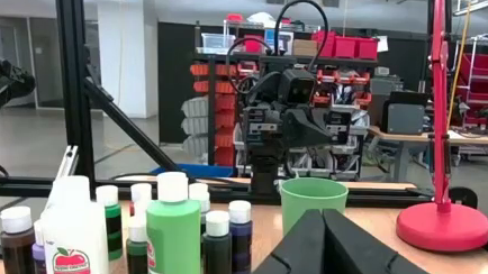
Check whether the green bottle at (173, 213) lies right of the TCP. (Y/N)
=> N
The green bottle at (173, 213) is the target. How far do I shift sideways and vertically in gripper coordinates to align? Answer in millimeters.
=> Left: 108 mm, then down: 101 mm.
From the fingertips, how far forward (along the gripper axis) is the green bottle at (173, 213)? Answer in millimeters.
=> Roughly 190 mm.
